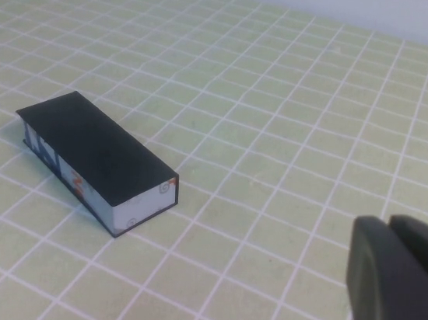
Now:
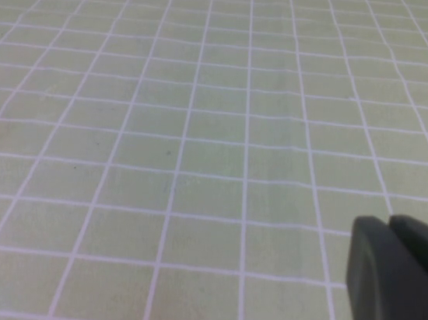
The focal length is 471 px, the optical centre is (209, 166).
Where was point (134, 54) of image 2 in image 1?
[334, 153]
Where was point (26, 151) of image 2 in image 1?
[234, 233]
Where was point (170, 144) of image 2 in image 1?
hidden
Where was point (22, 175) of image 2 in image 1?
[229, 255]
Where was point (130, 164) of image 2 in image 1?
[316, 270]
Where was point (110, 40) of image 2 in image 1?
[315, 134]
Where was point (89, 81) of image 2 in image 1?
[291, 173]
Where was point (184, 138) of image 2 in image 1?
hidden
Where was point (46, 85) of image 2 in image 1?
[255, 170]
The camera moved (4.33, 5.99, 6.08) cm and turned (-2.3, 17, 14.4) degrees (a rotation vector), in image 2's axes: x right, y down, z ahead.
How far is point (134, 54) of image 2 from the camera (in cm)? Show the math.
Match in image 1: (334, 153)
Lens distortion: small
Without the rotation = (334, 153) rotated by (2.3, -17, -14.4) degrees = (184, 122)
Shift in y = 122 - 54 = 68 px
Pixels from centre = 122 - 166 = -44 px
Depth = (focal length * move down - pixels from centre * move ahead) / shift = (471 * 5.99 - (-44) * 6.08) / 68 = (2821.29 - (-267.52)) / 68 = 3088.81 / 68 = 45.4 cm
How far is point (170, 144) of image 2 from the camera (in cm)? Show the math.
Match in image 1: hidden, so can't triangulate
Depth by eye ≈ 35.2 cm
